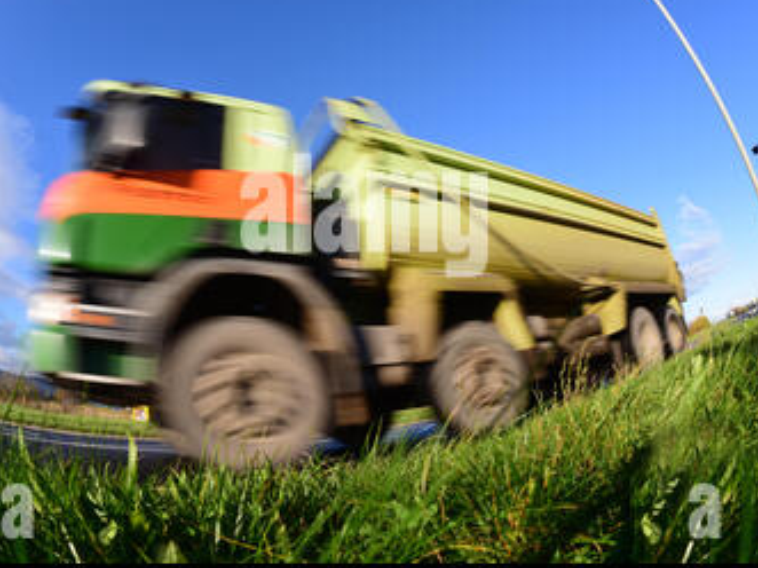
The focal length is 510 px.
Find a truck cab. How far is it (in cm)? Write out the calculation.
Position in the image: (149, 218)
Edge pixels: (42, 369), (237, 99)
Apparent span = sqrt((237 - 42)**2 + (369 - 99)**2) = 333 px
Actual span ~ 267.6 cm
Depth = focal length * actual span / apparent span = 510 * 267.6 / 333 = 409.8 cm
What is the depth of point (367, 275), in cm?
466.4
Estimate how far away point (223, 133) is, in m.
4.926
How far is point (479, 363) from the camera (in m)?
4.900
